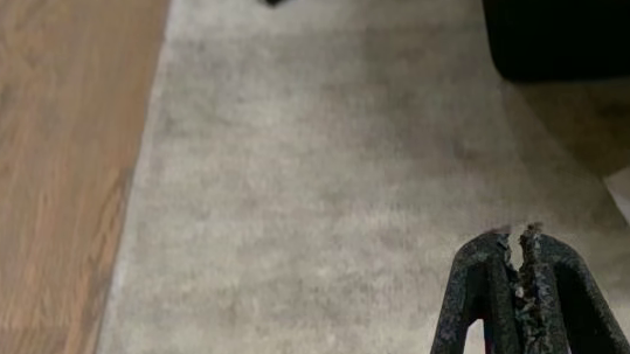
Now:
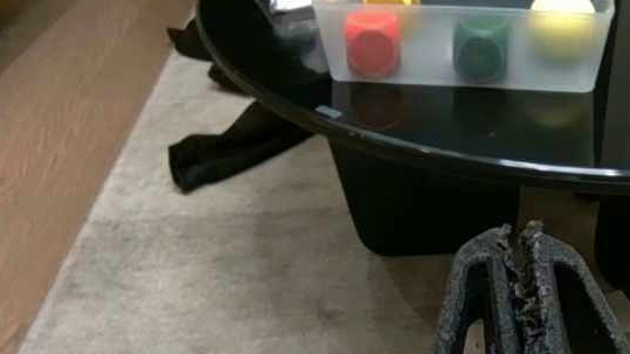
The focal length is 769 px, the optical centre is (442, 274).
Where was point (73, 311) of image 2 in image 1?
[178, 152]
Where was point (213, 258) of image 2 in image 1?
[322, 87]
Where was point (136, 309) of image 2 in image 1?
[249, 149]
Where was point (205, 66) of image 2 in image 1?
out of view
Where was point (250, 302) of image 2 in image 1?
[378, 140]
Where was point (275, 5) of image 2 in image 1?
out of view
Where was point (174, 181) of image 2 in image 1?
out of view
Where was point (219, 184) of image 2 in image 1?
out of view
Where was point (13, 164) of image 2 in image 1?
out of view
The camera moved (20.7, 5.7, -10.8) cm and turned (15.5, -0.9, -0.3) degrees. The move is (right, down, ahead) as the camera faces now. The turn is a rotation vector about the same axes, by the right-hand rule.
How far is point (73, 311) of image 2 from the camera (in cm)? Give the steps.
Match in image 1: (178, 152)
Lens distortion: small
With the camera's turn undone = (178, 152) rotated by (-15.5, 0.9, 0.3) degrees = (193, 360)
Disparity in x = 193 − 73 = 120 px
Pixels from centre = 193 − 442 = -249 px
Depth = (focal length × move right − pixels from centre × move ahead) / disparity = (769 × 20.7 − (-249) × (-10.8)) / 120 = (15918.3 − 2689.2) / 120 = 13229.1 / 120 = 110.2 cm
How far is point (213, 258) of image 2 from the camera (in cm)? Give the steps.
Match in image 1: (322, 87)
Lens distortion: small
With the camera's turn undone = (322, 87) rotated by (-15.5, 0.9, 0.3) degrees = (338, 298)
Disparity in x = 338 − 213 = 125 px
Pixels from centre = 338 − 442 = -104 px
Depth = (focal length × move right − pixels from centre × move ahead) / disparity = (769 × 20.7 − (-104) × (-10.8)) / 125 = (15918.3 − 1123.2) / 125 = 14795.1 / 125 = 118.4 cm
